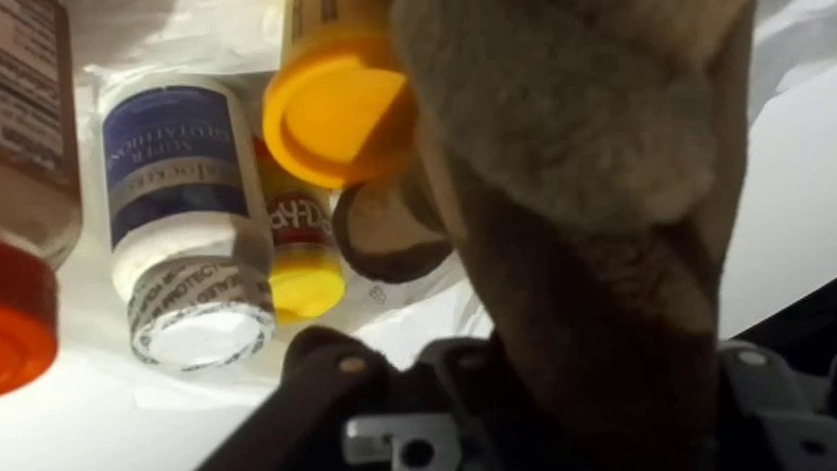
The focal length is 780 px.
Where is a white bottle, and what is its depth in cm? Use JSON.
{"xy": [180, 182], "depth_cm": 21.8}
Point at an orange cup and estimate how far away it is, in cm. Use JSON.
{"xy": [341, 110], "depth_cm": 19.9}
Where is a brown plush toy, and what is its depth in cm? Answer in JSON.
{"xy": [586, 66], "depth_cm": 10.3}
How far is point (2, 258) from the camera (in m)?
0.142
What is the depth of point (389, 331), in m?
0.298
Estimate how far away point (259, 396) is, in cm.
26.9
